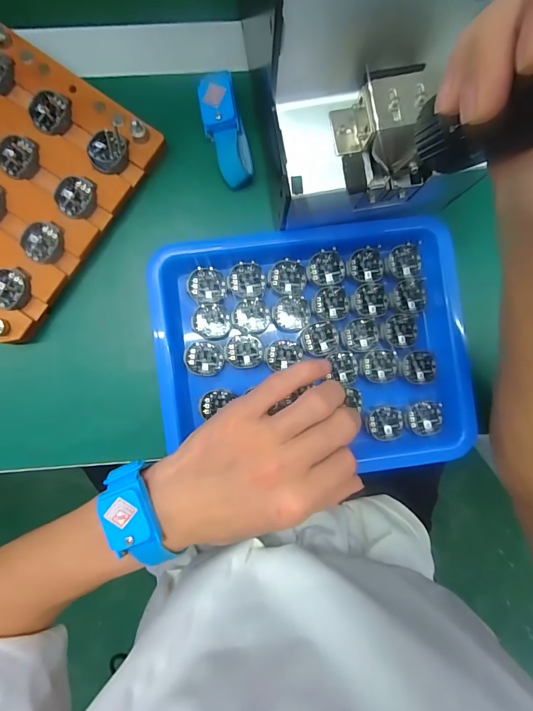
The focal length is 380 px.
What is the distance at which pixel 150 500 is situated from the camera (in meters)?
0.218

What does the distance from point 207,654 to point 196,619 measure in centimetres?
2.6

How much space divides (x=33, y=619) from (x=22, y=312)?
20.1cm

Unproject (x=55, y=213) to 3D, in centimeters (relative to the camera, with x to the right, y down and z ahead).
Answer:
(-15.1, -10.1, 26.9)

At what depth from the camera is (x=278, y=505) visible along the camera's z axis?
193 millimetres

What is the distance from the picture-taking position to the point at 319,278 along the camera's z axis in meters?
0.276

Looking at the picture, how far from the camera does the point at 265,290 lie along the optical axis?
0.906 ft

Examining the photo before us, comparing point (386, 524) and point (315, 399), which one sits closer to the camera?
point (315, 399)

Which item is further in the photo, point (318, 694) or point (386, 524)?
point (386, 524)

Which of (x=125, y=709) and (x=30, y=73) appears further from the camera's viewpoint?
(x=30, y=73)

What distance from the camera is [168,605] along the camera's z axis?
28.2 centimetres

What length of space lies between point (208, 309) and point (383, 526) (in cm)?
32.1

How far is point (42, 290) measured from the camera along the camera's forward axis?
0.880 feet

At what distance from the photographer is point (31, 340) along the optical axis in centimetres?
27.9

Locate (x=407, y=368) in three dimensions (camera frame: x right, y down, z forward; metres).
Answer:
(0.103, 0.010, 0.276)

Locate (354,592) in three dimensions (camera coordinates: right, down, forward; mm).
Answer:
(66, 177, 281)

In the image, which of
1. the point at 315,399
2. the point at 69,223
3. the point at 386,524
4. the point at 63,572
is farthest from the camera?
the point at 386,524

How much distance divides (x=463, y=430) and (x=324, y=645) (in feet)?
0.564

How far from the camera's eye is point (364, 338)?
27.7 centimetres

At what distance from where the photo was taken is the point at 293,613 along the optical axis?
28.5 centimetres

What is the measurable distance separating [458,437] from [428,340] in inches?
2.89

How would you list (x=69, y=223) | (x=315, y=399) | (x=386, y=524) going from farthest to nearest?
(x=386, y=524) → (x=69, y=223) → (x=315, y=399)

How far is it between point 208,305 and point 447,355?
0.179m
